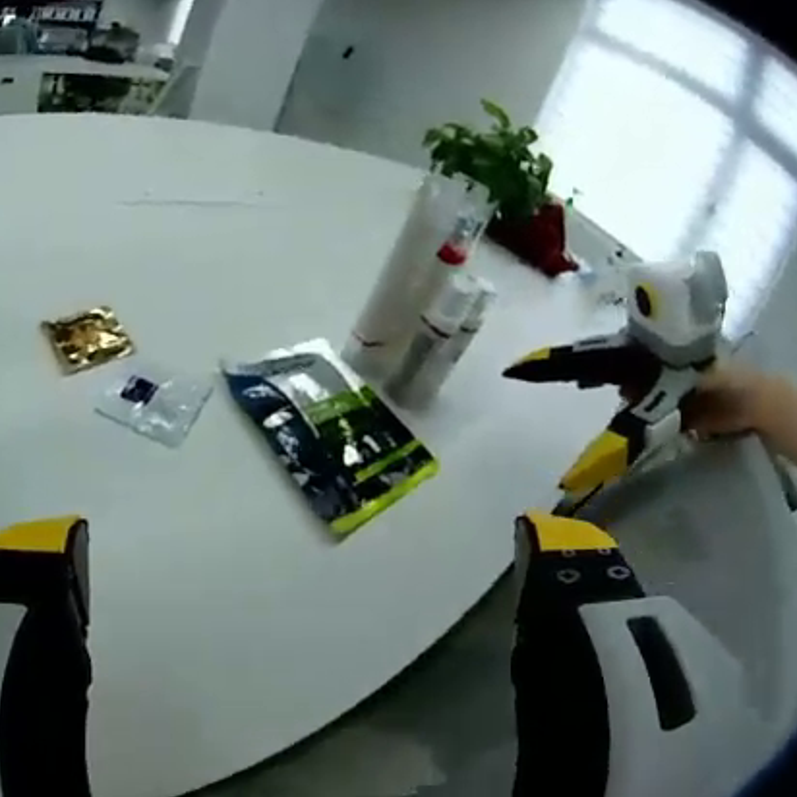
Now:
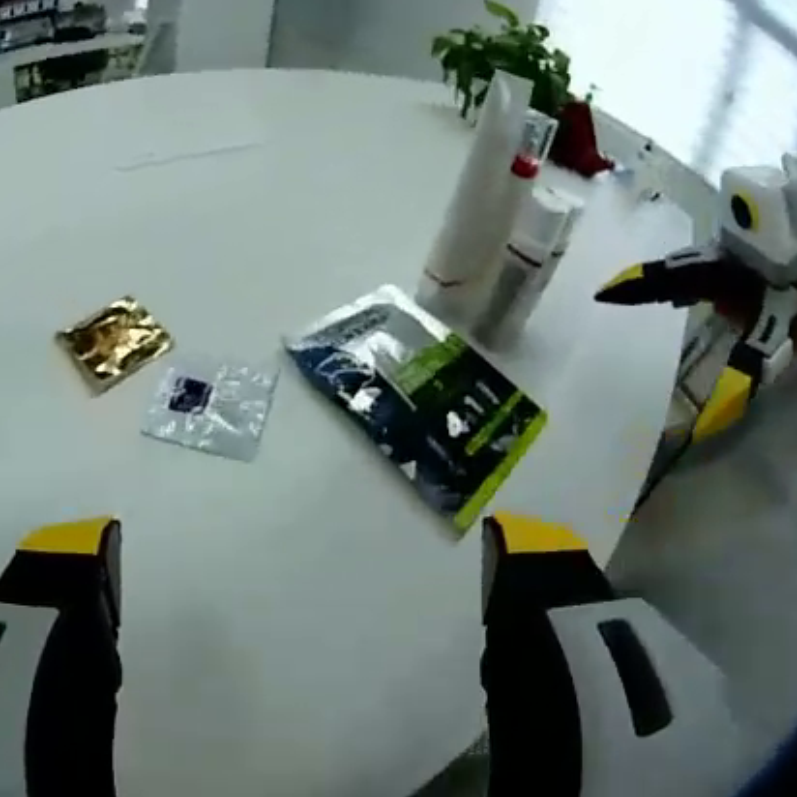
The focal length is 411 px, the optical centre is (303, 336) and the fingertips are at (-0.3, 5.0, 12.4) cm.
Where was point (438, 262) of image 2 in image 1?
[362, 324]
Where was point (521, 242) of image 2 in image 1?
[432, 315]
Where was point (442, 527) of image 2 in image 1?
[322, 532]
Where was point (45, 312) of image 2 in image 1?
[34, 303]
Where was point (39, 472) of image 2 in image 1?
[5, 424]
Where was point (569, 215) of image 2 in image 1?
[479, 297]
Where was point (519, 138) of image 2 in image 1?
[449, 229]
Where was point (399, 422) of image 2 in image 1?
[302, 444]
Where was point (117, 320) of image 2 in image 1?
[93, 323]
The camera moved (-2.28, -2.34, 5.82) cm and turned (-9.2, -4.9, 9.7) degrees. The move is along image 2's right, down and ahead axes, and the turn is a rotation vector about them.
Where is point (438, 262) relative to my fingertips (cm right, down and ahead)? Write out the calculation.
Match in image 1: (362, 324)
Lens distortion: too large to triangulate
Depth ≈ 28.2 cm
Right of the camera ≈ 9.8 cm
Down from the camera ≈ -5.4 cm
Offset = (right, down, depth) - fingertips = (9.8, -5.4, 28.2) - (-0.3, 5.0, 12.4) = (10.1, -10.4, 15.8) cm
Would the fingertips close on that exact spot? no
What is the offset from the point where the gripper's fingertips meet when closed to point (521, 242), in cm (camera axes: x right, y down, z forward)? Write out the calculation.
Match in image 1: (432, 315)
Lens distortion: too large to triangulate
Depth ≈ 23.6 cm
Right of the camera ≈ 14.2 cm
Down from the camera ≈ -6.1 cm
Offset = (right, down, depth) - fingertips = (14.2, -6.1, 23.6) - (-0.3, 5.0, 12.4) = (14.5, -11.1, 11.2) cm
Would the fingertips close on that exact spot? no
